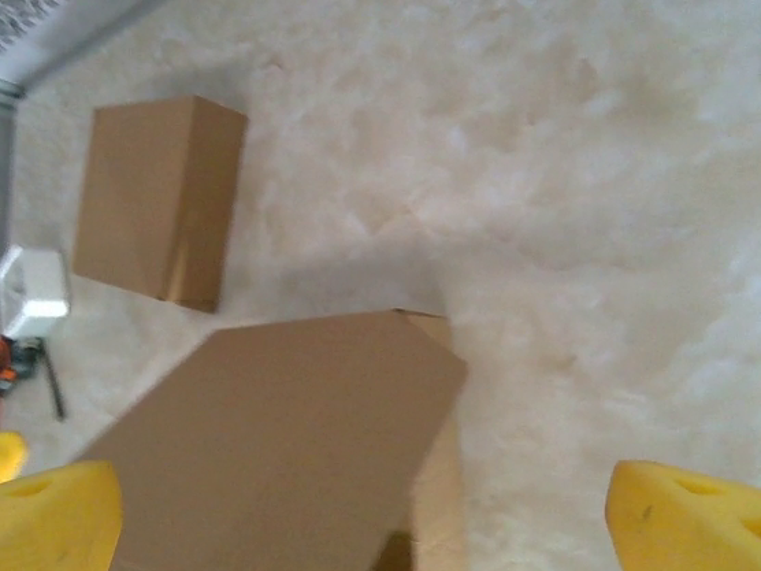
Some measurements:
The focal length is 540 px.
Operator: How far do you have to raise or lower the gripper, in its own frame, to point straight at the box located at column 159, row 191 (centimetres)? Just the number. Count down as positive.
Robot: 4.0
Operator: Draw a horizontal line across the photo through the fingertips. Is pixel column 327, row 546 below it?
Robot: yes
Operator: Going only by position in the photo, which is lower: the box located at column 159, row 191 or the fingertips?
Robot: the fingertips
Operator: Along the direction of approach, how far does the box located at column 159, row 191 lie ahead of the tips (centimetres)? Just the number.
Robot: 32.9
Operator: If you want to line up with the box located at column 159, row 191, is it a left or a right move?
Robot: left
